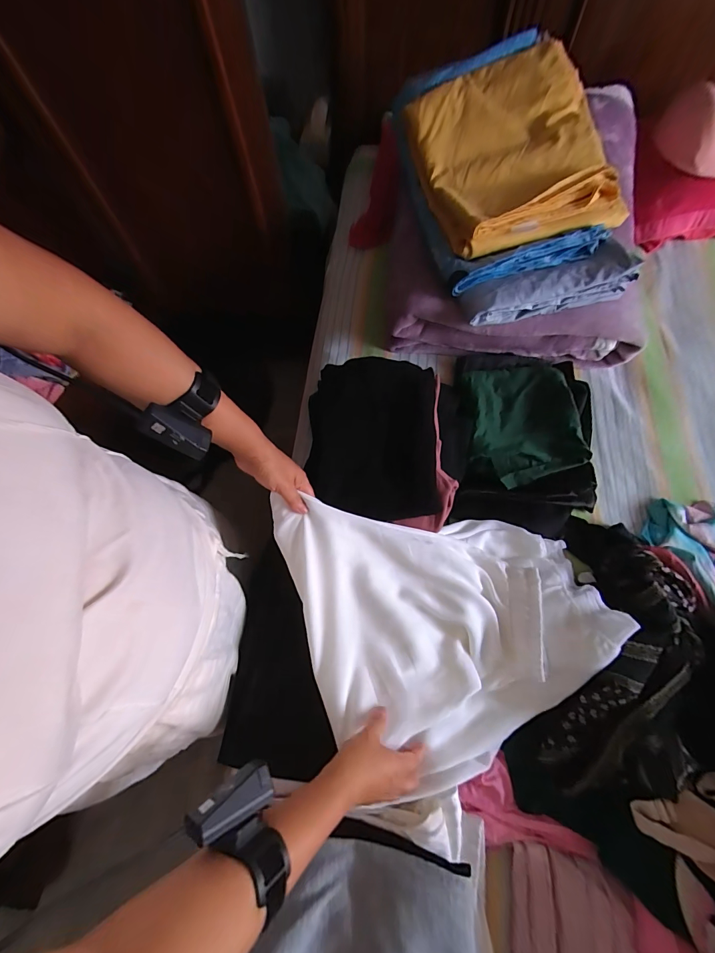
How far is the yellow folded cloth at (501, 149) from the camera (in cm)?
70.5
